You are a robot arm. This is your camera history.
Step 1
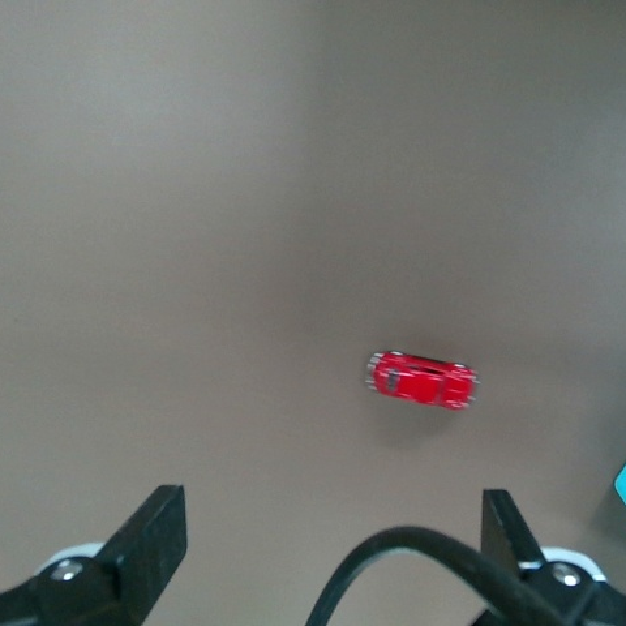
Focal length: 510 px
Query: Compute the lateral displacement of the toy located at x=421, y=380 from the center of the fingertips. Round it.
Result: Right by 0.06m
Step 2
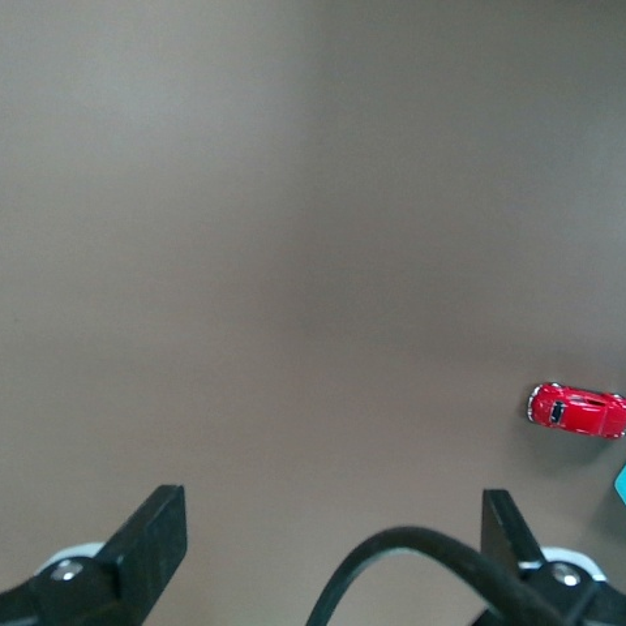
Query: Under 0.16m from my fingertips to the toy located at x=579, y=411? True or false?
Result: False
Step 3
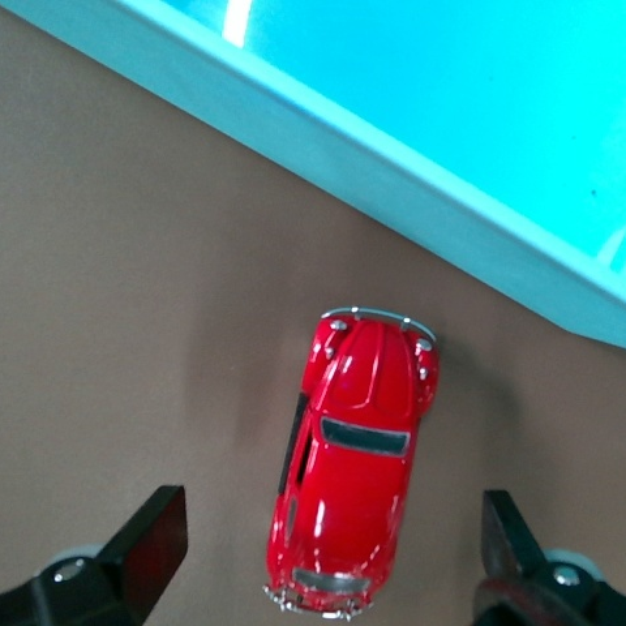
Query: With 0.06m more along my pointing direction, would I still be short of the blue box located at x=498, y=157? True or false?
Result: False
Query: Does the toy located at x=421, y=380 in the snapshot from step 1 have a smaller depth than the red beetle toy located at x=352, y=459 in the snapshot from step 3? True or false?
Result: False
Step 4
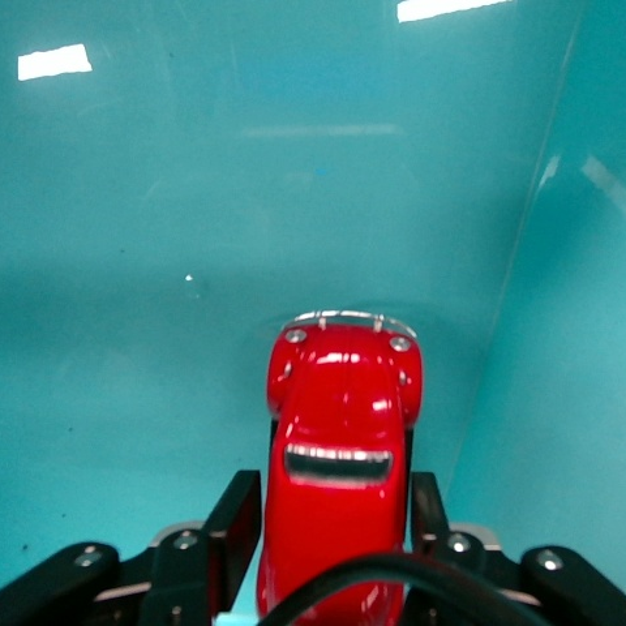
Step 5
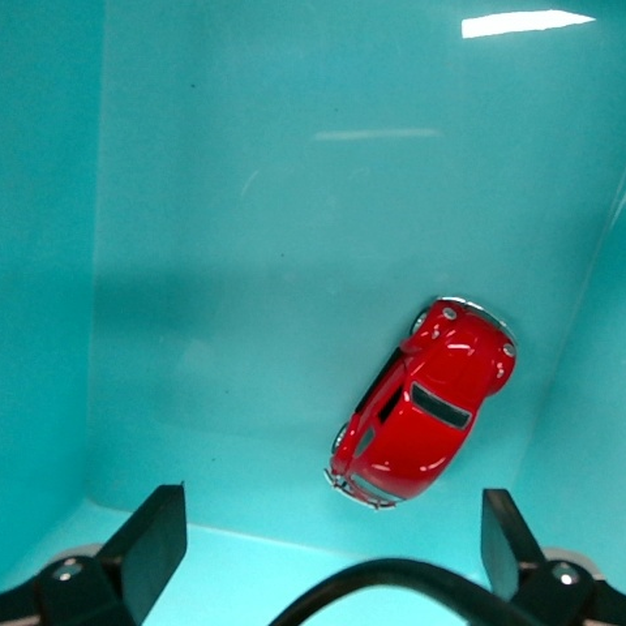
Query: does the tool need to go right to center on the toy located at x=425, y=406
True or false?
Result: True
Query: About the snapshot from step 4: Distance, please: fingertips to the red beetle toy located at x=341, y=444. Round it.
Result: Roughly 0.04m
